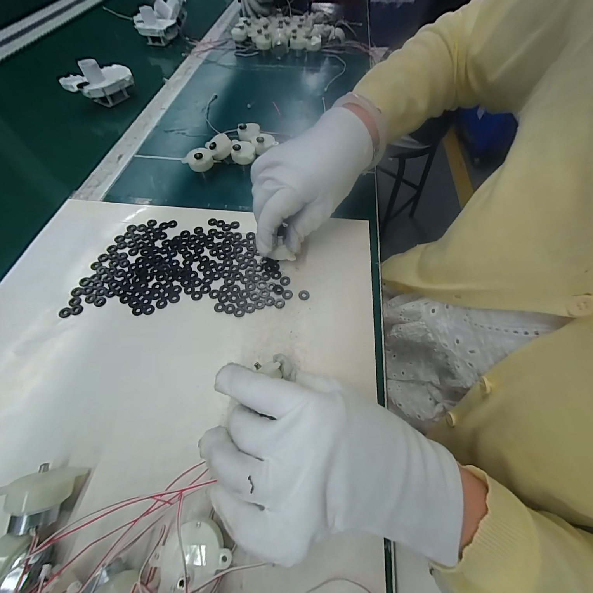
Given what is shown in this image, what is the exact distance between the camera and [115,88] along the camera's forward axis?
43.1cm

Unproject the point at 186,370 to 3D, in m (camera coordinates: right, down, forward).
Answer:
(-0.097, 0.065, 0.226)

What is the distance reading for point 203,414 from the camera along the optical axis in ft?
0.68

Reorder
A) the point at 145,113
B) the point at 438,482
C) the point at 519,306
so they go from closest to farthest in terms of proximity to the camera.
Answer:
the point at 438,482
the point at 519,306
the point at 145,113

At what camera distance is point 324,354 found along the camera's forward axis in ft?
0.75

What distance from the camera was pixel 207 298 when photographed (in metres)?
0.26

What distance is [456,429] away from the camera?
241 mm

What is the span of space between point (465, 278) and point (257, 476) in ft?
0.68

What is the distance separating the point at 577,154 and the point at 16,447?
16.84 inches

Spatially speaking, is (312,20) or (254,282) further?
(312,20)

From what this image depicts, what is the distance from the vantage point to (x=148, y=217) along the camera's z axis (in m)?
0.31

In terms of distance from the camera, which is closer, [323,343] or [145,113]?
[323,343]

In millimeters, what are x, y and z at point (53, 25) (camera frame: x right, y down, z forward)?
(-583, -650, 621)

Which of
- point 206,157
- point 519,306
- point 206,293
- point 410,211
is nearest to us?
point 519,306

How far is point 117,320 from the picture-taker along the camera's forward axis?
0.813 feet

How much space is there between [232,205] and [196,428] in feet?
0.82

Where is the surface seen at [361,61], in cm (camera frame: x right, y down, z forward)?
(12.9, -47.0, 51.8)

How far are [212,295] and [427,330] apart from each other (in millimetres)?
216

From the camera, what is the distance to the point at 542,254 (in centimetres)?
16.3

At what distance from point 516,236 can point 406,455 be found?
0.16 metres

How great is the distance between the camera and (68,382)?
0.728 feet
